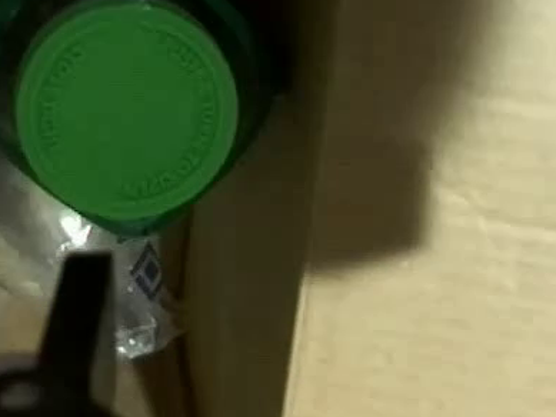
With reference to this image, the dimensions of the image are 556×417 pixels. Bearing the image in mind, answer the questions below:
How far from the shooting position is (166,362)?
0.466 m

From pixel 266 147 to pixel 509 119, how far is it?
0.093 m

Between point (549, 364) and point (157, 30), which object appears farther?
point (549, 364)

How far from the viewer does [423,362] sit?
0.984 ft

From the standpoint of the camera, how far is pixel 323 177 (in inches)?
11.07

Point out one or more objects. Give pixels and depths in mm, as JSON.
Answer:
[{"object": "lid", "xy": [129, 109], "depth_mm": 265}]

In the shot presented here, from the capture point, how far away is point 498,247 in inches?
11.18

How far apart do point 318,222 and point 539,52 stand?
0.237 ft

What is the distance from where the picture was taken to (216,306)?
40.5 cm

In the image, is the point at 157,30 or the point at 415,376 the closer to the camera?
the point at 157,30

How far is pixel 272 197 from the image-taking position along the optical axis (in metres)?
0.329

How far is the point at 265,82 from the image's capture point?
0.300 m

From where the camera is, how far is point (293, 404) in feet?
1.013

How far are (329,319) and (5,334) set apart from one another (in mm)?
155

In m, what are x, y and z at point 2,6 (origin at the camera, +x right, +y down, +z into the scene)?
(-0.075, -0.055, 0.279)

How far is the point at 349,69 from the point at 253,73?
0.031m

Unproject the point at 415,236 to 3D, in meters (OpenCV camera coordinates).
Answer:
(0.036, 0.007, 0.285)
